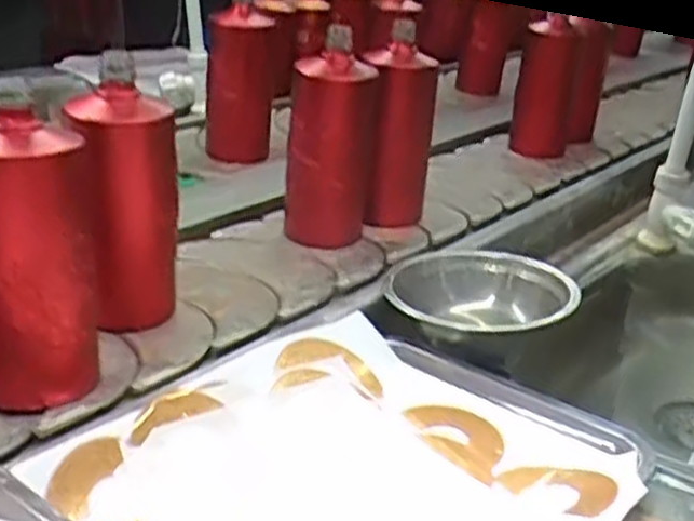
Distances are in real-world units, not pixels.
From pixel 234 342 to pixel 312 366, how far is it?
74mm

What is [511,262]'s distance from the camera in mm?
810

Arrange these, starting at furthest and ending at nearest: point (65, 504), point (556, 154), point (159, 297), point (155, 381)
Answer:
point (556, 154) → point (159, 297) → point (155, 381) → point (65, 504)

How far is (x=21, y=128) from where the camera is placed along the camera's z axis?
0.57m

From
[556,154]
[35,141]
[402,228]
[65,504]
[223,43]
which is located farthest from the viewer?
[556,154]

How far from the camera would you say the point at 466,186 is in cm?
111.4

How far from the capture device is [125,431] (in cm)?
56.1

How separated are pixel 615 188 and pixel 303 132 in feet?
1.39

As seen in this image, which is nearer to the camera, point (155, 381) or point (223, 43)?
point (155, 381)

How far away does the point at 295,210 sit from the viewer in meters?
0.92

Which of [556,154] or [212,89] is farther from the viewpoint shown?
[556,154]

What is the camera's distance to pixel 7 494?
0.46 m

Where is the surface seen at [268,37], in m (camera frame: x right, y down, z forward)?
(-0.099, -0.281, 1.093)

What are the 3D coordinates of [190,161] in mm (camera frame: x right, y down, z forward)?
(-216, -136, 1200)

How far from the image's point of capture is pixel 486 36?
1545mm

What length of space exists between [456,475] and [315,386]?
0.434ft

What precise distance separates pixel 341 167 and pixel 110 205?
288mm

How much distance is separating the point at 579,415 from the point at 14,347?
395 mm

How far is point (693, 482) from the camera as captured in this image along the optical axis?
0.58 metres

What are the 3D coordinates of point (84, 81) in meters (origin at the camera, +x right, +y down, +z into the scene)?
(-0.201, -0.137, 0.669)

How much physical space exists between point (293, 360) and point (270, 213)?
35.2 cm

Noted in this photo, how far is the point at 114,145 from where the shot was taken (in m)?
0.65

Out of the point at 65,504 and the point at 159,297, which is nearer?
the point at 65,504
